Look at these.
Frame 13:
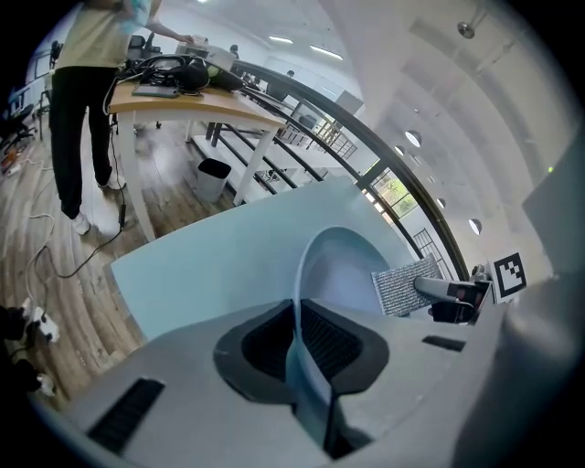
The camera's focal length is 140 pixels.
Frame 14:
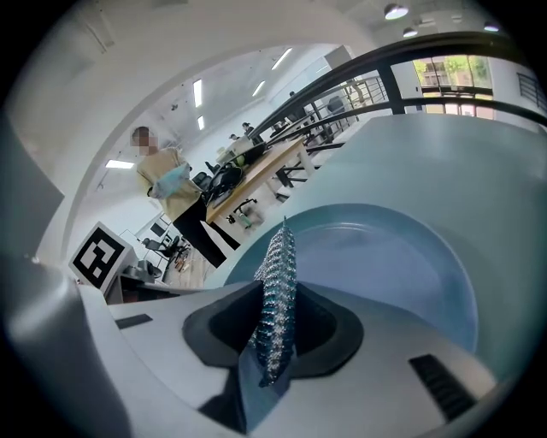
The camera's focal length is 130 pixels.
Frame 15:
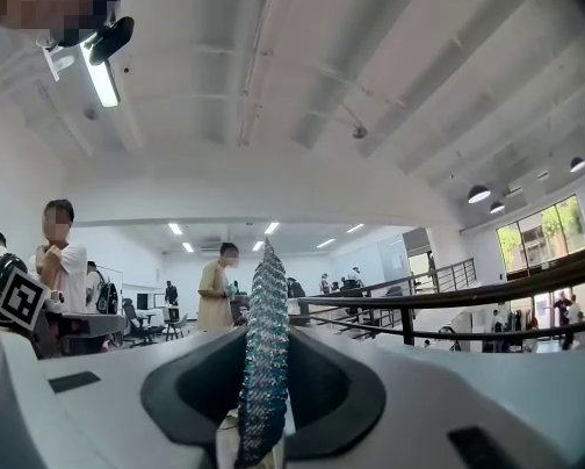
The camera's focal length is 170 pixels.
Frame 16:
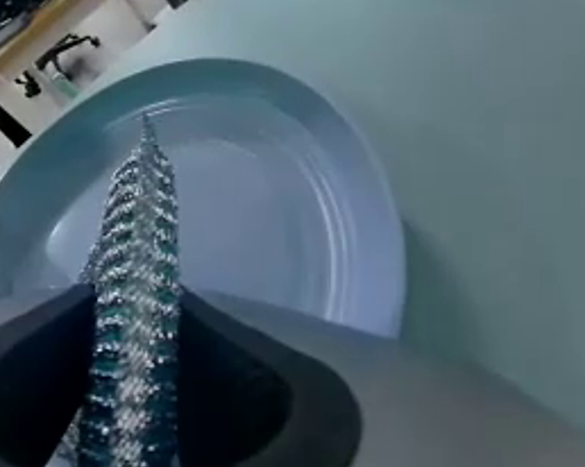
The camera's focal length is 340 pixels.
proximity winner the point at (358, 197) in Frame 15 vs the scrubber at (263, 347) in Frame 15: the scrubber at (263, 347) in Frame 15
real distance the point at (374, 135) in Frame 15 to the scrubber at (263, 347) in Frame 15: 180.5 inches
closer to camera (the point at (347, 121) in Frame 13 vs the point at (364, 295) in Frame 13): the point at (364, 295) in Frame 13
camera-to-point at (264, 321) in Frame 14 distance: 2.9 inches
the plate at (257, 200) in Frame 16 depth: 6.8 inches
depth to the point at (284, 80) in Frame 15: 81.0 inches
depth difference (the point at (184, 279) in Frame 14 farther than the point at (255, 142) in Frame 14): 23.8 inches
